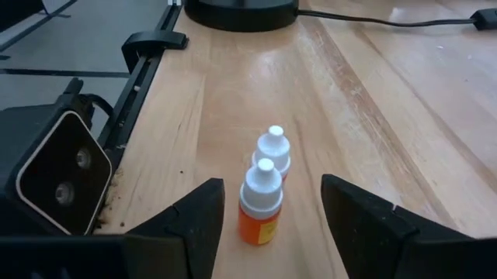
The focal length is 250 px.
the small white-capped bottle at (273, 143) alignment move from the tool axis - Left: 1 mm and up: 18 mm
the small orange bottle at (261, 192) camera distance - 93 mm
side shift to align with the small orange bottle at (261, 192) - Left: 6 mm
